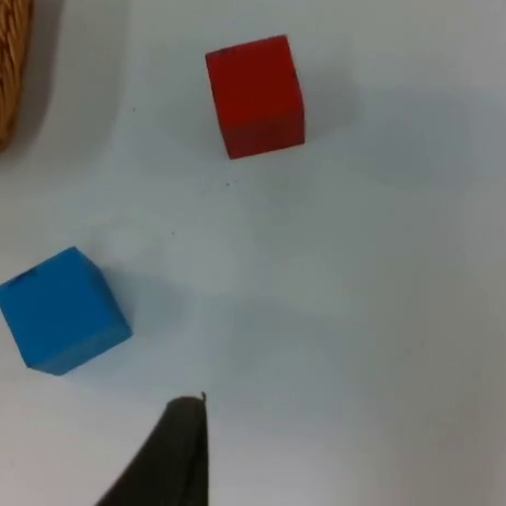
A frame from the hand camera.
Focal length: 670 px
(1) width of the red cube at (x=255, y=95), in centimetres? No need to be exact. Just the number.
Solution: 5
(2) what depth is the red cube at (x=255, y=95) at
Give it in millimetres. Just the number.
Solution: 374
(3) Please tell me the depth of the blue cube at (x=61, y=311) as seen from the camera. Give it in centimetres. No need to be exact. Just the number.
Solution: 35
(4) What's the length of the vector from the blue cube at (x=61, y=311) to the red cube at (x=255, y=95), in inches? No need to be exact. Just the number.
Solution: 6
